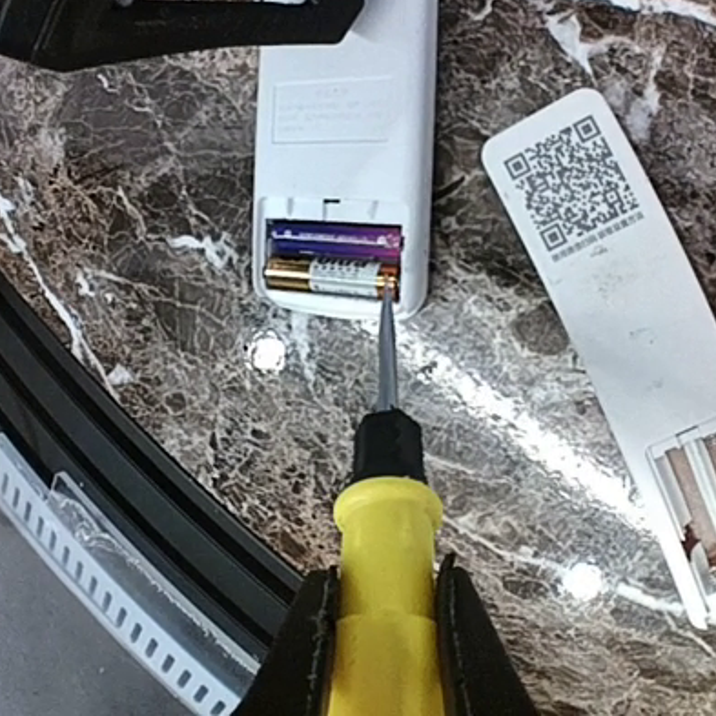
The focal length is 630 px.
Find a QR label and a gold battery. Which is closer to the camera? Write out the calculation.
QR label: pixel (578, 195), depth ~ 14.5 cm
Gold battery: pixel (368, 279), depth ~ 17.6 cm
Comparison: 14.5 < 17.6
Closer: QR label
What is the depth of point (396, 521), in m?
0.093
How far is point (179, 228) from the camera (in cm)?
22.0
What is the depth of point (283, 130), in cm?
17.9
